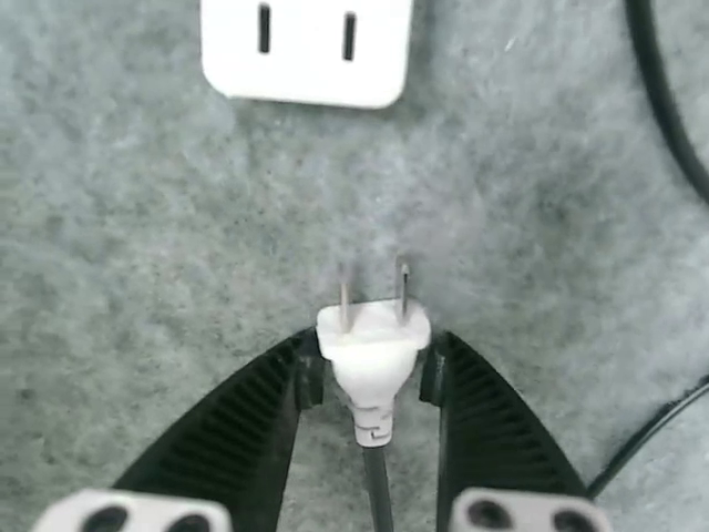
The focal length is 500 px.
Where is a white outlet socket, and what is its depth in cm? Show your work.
Position in the image: (307, 50)
Opposite edges: (201, 54), (408, 54)
Size in pixels = 408 − 201 = 207 px
Actual size ≈ 3.1 cm
Depth = focal length × actual size ÷ size in pixels = 500 × 3.1 ÷ 207 = 7.5 cm
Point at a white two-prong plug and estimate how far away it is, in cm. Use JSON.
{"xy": [373, 338], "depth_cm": 10.8}
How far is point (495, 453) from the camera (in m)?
0.087
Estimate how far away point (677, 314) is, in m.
0.125
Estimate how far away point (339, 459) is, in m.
0.136
